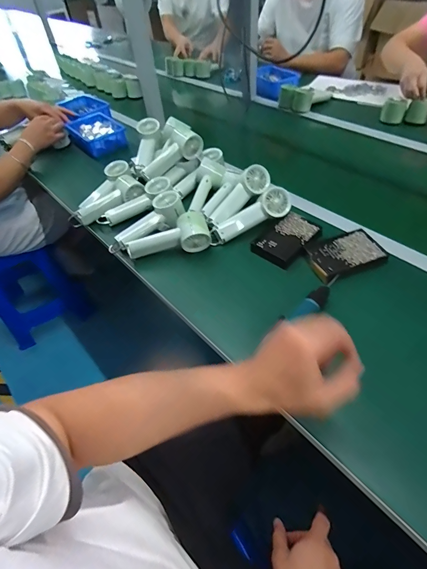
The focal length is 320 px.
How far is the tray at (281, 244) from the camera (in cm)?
67.9
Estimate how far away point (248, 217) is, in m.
0.673
